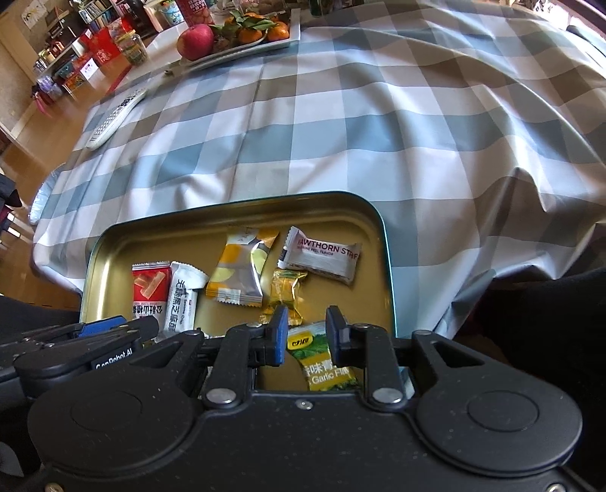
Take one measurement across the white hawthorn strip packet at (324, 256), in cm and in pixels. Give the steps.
True size ≈ 6.4 cm
Endpoints: (283, 246), (355, 265)
Apparent size = √((355 - 283)² + (265 - 246)²) = 74 px
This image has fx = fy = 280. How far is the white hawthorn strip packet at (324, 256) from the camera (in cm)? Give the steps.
Depth = focal length · true size / apparent size = 280 · 6.4 / 74 = 24.2 cm
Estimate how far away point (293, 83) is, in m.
0.378
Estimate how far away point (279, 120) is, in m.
0.341
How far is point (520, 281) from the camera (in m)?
0.232
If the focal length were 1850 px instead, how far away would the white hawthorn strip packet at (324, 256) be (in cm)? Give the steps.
Depth = focal length · true size / apparent size = 1850 · 6.4 / 74 = 160.0 cm
